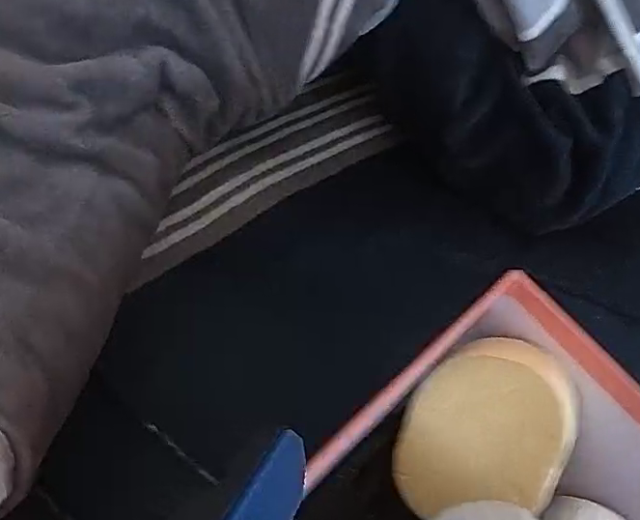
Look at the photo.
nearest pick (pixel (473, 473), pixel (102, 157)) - pixel (473, 473)
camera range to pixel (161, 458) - 281 mm
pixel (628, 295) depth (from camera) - 421 mm
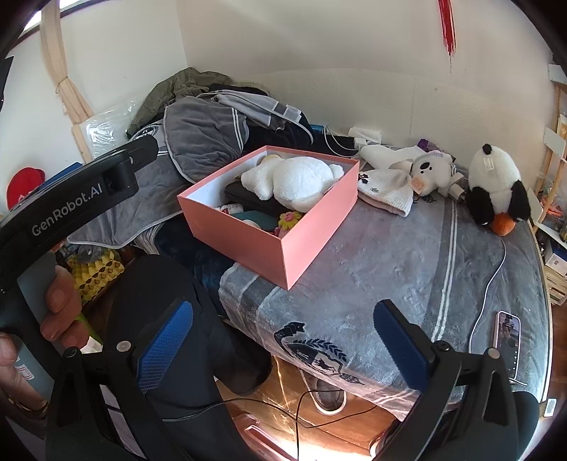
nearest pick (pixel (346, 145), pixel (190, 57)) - pixel (346, 145)
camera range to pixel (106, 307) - 789 mm
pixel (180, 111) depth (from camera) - 693 mm
